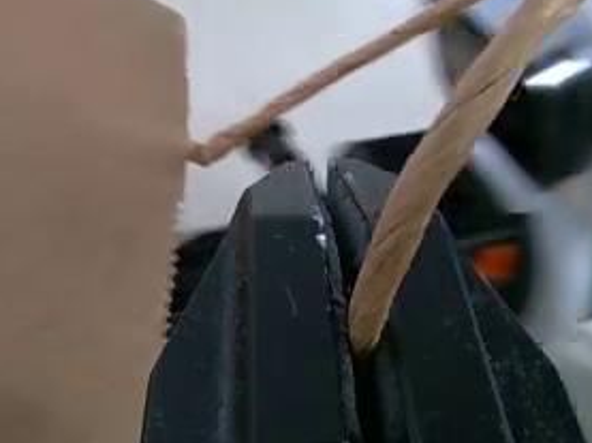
How distant is the point at (x=396, y=388) from the point at (x=293, y=178), in centimetres? Roughly is fine. Answer in a sentence. -> The direct distance between the point at (x=293, y=178) and the point at (x=396, y=388) works out to 3 centimeters.
Report the depth value at the point at (x=396, y=388). In centimetres, please. Roughly is fine. Answer in a sentence. -> In this image, the depth of the point at (x=396, y=388) is roughly 6 centimeters.
Which one is farther, camera-wise: the point at (x=293, y=178) or the point at (x=176, y=403)? Answer in a sentence. -> Seen from the camera, of the point at (x=293, y=178) and the point at (x=176, y=403) the further one is the point at (x=293, y=178).
Are the camera and the point at (x=259, y=234) separated by more than 5.6 centimeters? Reply YES or NO. -> YES
Distance of the point at (x=531, y=433) from the lens, in centimetres? Roughly is fine. Answer in a sentence. -> Measured from the camera, the point at (x=531, y=433) is 6 centimeters away.
If I drew a straight line from the point at (x=325, y=394) to the point at (x=176, y=403), how long would it be, in centimetres? Roughly is fine. Answer in a sentence. -> As the crow flies, the point at (x=325, y=394) to the point at (x=176, y=403) is 1 centimeter.
What distance is the point at (x=325, y=394) from the camera at, in centimetres? Roughly is fine. Answer in a sentence. -> The point at (x=325, y=394) is at a depth of 6 centimeters.
